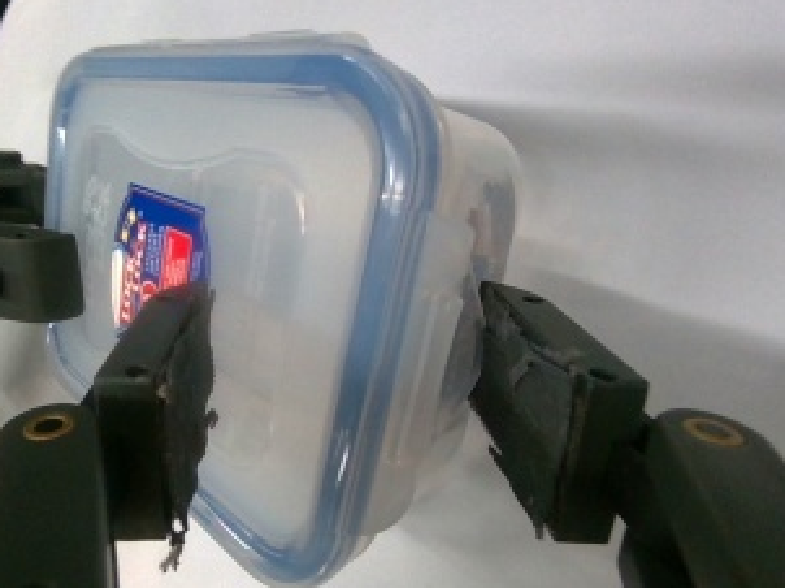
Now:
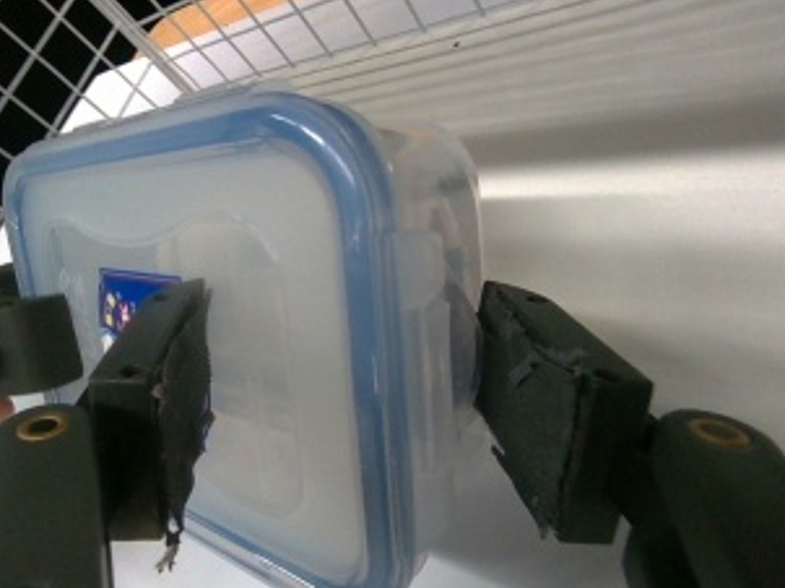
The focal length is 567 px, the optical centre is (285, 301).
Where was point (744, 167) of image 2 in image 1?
out of view
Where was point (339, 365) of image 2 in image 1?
moved
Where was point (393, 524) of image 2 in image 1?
moved
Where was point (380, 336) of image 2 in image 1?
moved
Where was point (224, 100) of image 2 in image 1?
moved
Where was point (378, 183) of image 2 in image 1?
moved
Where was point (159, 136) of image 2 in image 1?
moved
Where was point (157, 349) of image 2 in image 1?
on the gripper
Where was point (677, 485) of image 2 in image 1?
on the gripper
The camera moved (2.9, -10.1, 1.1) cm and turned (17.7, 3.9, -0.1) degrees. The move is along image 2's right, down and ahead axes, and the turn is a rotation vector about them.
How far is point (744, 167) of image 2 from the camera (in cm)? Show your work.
In image 1: out of view, so can't triangulate
Depth ≈ 13.2 cm
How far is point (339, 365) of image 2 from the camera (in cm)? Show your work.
In image 1: it moved, so can't triangulate
Depth ≈ 7.7 cm
